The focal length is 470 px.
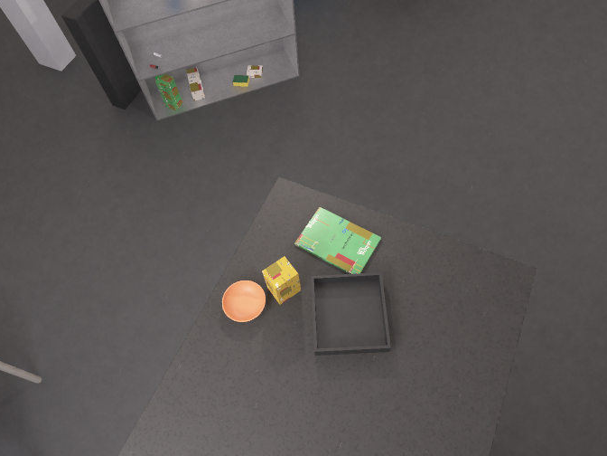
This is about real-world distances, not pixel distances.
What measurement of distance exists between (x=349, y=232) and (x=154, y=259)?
1.225 metres

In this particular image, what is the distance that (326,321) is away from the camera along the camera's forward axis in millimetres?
1330

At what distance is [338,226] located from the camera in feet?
4.808

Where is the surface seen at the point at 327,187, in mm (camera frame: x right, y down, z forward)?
(124, -207, 2454)

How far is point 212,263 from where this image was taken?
2.279 metres

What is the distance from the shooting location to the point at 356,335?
4.286 feet

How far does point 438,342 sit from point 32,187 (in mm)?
2289

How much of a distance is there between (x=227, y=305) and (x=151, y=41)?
1876mm

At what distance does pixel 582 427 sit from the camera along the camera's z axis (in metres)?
1.845

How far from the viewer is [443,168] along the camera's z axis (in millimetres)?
2470

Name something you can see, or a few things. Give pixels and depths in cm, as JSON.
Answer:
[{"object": "tray", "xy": [350, 314], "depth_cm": 133.6}, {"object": "box", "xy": [282, 280], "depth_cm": 126.8}, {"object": "book", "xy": [338, 242], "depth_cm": 144.0}, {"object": "bowl", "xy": [243, 300], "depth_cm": 137.3}]

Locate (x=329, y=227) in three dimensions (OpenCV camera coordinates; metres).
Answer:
(0.080, -0.001, 1.466)

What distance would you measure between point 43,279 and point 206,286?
2.620 feet

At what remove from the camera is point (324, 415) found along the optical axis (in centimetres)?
121.3

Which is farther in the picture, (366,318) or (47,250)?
(47,250)

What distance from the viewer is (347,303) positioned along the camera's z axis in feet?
4.436

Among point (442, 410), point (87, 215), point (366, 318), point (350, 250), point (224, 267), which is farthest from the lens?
point (87, 215)

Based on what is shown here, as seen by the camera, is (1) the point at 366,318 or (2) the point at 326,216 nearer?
(1) the point at 366,318
